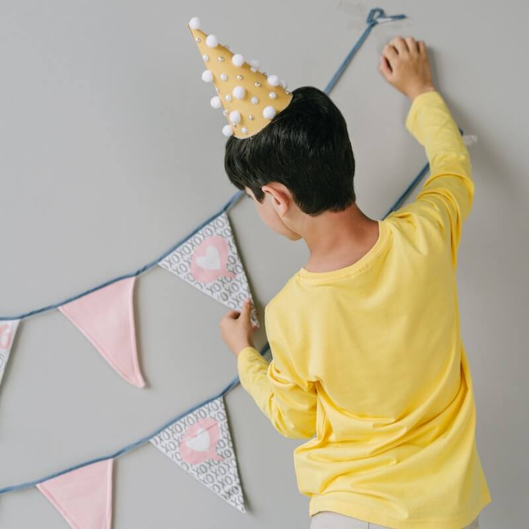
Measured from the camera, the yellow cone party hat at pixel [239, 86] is 1.33 m away.
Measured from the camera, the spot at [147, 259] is 1.61 m away.
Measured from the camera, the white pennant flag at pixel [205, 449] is 1.68 m away.
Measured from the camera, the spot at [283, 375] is 1.44 m away.
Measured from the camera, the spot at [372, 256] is 1.35 m away.
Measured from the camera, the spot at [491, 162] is 1.61 m away.
